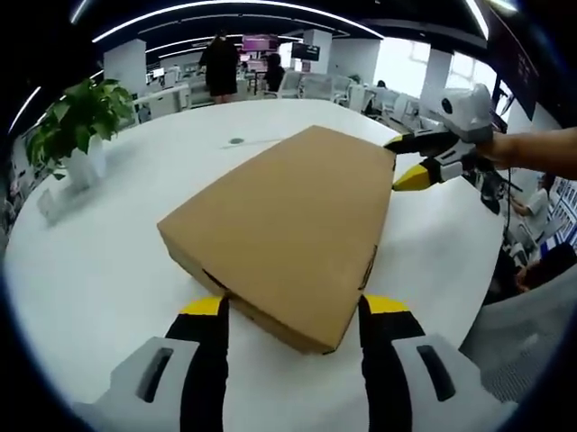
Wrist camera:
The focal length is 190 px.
Q1. Which one's nearer, point x=293, y=313 or point x=356, y=111? Answer in a sentence.
A1. Point x=293, y=313 is the nearer one.

Q2. distance from camera to point x=239, y=191 in centimetres? Answer in a sentence.
A2. It's about 15 centimetres away.

Q3. Point x=239, y=191 from point x=415, y=86, distance in centimetres? Tell me briefly.
A3. Around 558 centimetres, point to point.

Q4. By how much does the camera's distance to point x=415, y=86 exceed its distance to point x=273, y=96 in centimetres? Tell me briefly.
A4. 108 centimetres.

Q5. Need depth of point x=416, y=114 from the camera. I need it in centimetres. Answer in a sentence.
A5. It's roughly 354 centimetres from the lens.

Q6. Need depth of point x=438, y=98 from the camera. I need it in centimetres. Tell me briefly.
A6. Around 300 centimetres.

Q7. What's the 3D distance point x=293, y=313 to point x=438, y=98 in centimetres? Tell me briefly.
A7. Roughly 538 centimetres in a straight line.

